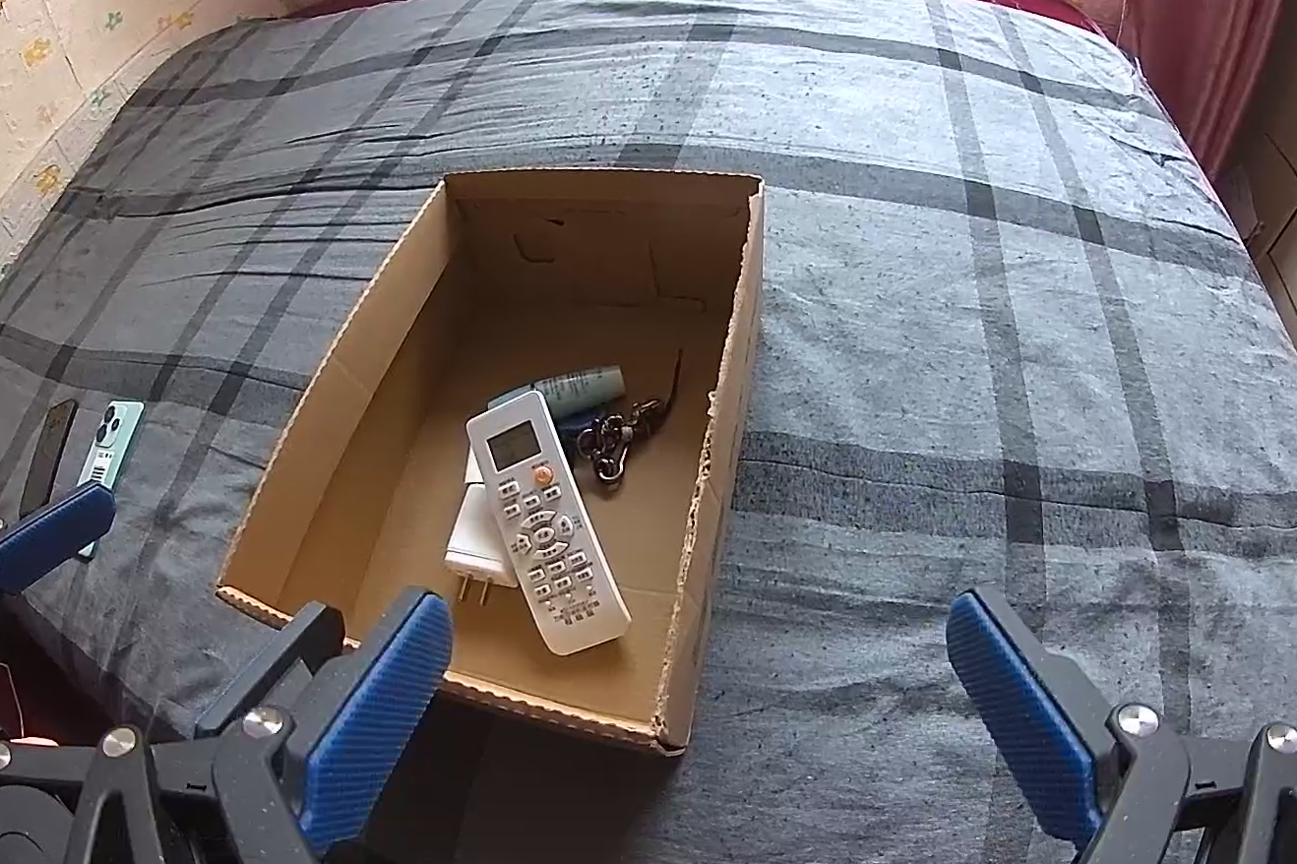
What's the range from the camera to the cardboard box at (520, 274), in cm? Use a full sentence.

From the viewpoint of this photo, the cardboard box at (520, 274) is 42.3 cm away.

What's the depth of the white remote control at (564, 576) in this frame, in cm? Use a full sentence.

The white remote control at (564, 576) has a depth from the camera of 29.2 cm.

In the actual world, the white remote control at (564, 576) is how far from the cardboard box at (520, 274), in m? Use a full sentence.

The distance from the white remote control at (564, 576) to the cardboard box at (520, 274) is 0.236 m.

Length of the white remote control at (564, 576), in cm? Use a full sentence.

The span of the white remote control at (564, 576) along its longest direction is 13.4 cm.

